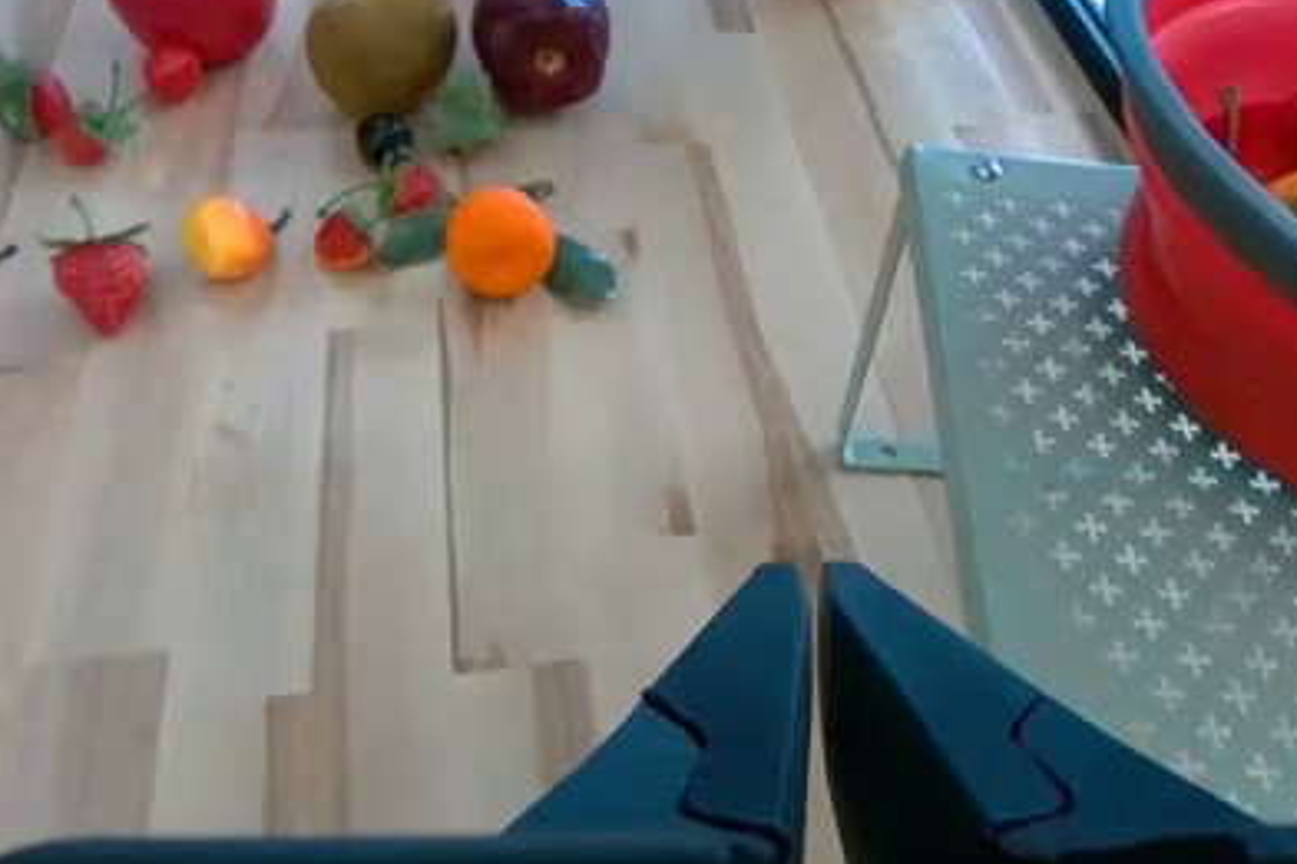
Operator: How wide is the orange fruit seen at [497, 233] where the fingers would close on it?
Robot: 1.6 inches
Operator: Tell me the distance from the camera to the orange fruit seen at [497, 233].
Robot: 16.7 inches
